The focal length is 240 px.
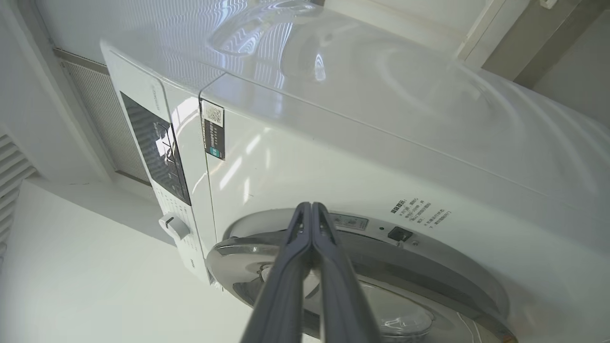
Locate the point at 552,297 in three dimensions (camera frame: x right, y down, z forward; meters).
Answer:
(0.250, 0.127, 0.228)

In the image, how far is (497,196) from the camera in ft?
0.68

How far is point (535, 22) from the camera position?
0.67 meters

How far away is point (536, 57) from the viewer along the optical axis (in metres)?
0.63

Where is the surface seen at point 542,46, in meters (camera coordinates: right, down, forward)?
(0.654, -0.346, 0.620)

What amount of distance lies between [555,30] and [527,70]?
112 millimetres

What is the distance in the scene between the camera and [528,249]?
20.2 cm

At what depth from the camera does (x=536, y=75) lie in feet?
2.12

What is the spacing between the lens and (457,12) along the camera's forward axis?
2.394ft

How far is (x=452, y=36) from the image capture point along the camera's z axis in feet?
2.55

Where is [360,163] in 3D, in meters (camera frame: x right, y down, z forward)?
(0.046, -0.007, 0.197)

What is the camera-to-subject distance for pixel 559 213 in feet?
0.70

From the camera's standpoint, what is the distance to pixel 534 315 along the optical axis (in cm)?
25.3
